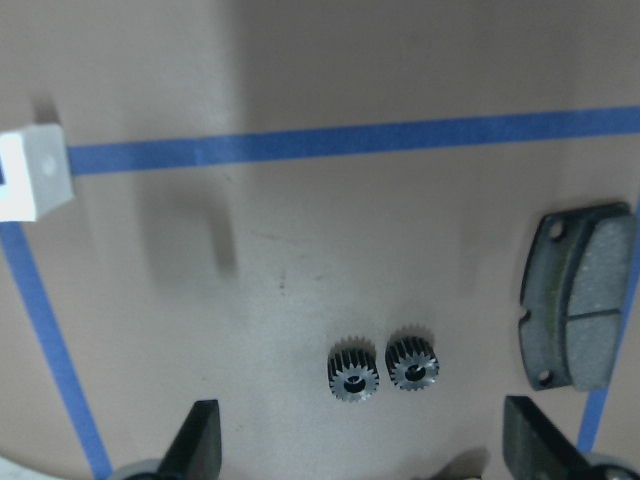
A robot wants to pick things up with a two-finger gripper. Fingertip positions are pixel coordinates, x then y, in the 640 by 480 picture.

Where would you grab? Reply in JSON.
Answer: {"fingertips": [[390, 305], [428, 408]]}

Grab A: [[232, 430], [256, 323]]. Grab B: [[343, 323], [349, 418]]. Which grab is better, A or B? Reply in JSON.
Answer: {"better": "B", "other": "misses"}

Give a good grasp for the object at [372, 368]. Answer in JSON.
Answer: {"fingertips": [[336, 423], [371, 315]]}

